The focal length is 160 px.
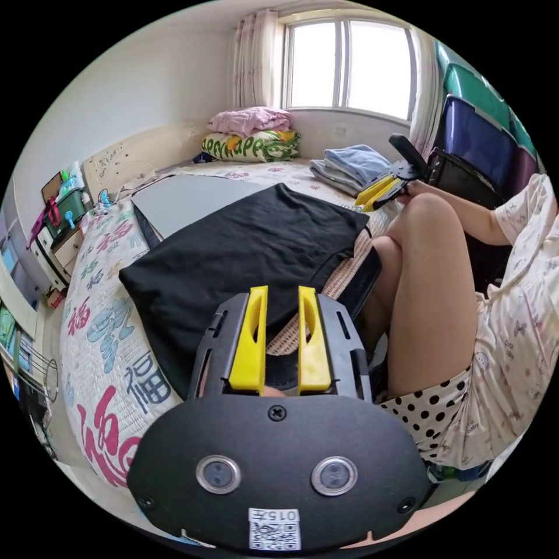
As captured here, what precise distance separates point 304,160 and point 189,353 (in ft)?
5.915

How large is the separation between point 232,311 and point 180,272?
0.949 ft

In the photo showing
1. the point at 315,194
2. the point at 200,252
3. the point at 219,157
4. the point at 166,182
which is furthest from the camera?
the point at 219,157

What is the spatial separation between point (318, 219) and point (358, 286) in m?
0.225

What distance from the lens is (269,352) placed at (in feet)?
0.732

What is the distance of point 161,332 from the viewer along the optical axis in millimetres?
215

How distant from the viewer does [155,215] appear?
514 millimetres

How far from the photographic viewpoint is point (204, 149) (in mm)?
1401

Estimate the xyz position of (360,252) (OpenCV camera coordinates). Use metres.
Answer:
(0.189, -0.077, 0.362)

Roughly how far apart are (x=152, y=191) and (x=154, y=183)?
0.390 meters

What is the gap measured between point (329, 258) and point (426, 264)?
194 millimetres

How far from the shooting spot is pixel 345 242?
1.199 feet

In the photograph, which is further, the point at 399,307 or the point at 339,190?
the point at 339,190

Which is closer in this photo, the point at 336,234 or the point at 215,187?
the point at 336,234

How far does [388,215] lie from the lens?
587 mm

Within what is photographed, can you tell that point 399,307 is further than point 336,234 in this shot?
No

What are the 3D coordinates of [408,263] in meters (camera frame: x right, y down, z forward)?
(0.257, -0.043, 0.272)

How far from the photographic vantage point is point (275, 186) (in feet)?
1.889

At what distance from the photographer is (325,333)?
8.2cm

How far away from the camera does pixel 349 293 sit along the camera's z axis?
302mm

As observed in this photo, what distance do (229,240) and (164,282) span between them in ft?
0.577

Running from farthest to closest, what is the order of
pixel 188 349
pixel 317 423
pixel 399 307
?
pixel 399 307 > pixel 188 349 > pixel 317 423

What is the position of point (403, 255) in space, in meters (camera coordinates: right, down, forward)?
(0.274, -0.066, 0.306)
